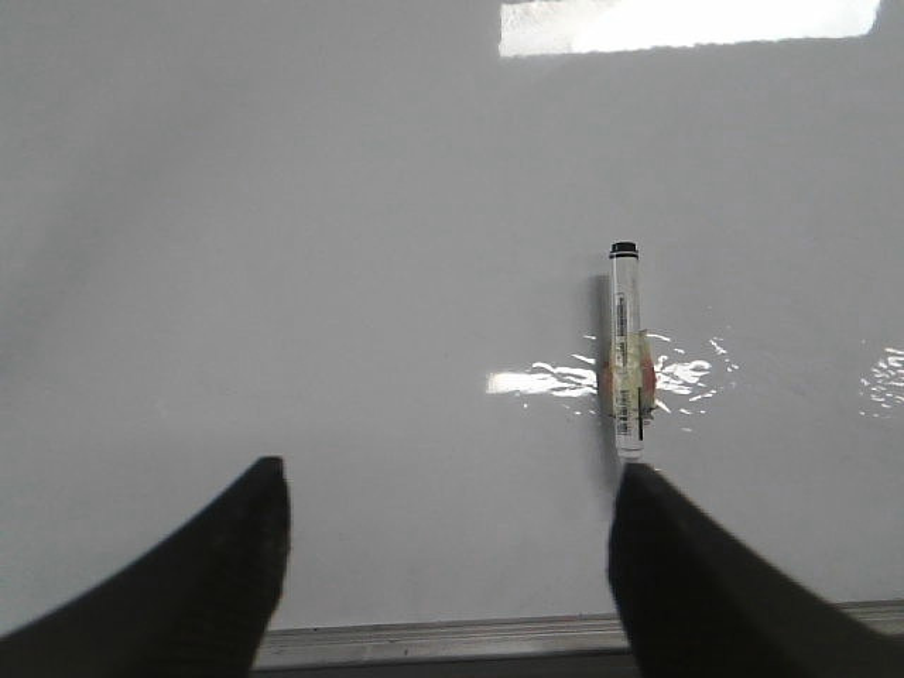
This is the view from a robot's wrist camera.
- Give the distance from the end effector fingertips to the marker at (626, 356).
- About 272 millimetres.
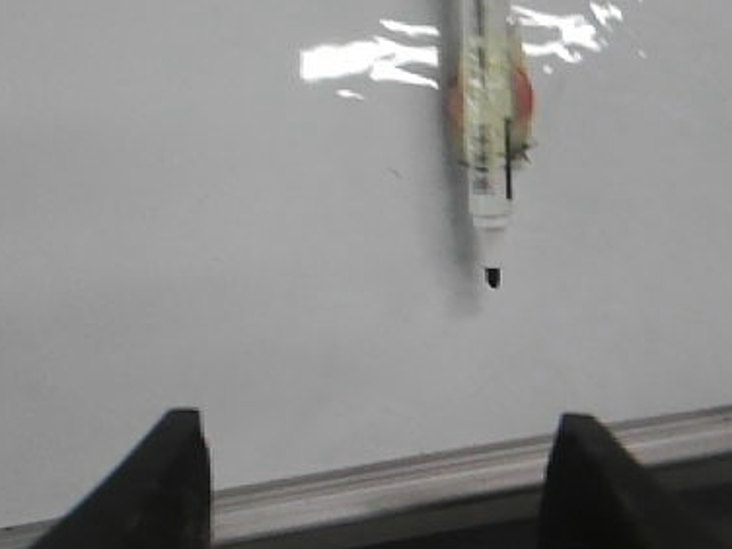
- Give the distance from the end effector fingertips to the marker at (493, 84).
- About 207 millimetres.
